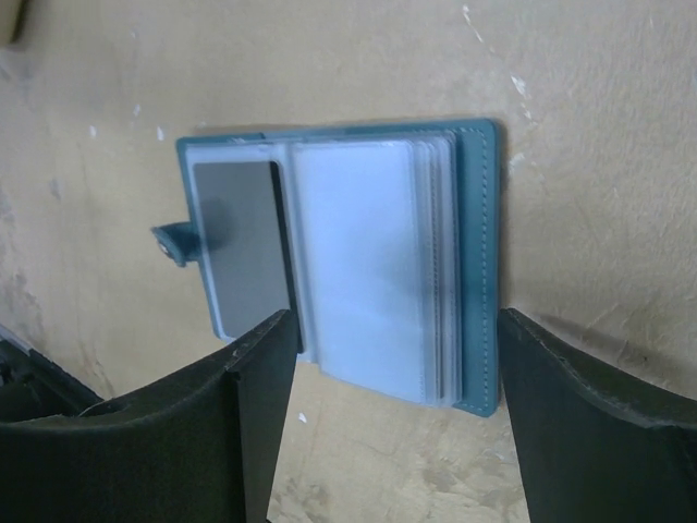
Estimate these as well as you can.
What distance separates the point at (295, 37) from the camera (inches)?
7.2 in
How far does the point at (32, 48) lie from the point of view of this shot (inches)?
12.6 in
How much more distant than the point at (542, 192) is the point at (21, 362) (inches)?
14.2 in
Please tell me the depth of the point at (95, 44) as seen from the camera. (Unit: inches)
10.7 in
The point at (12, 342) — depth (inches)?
20.8 in
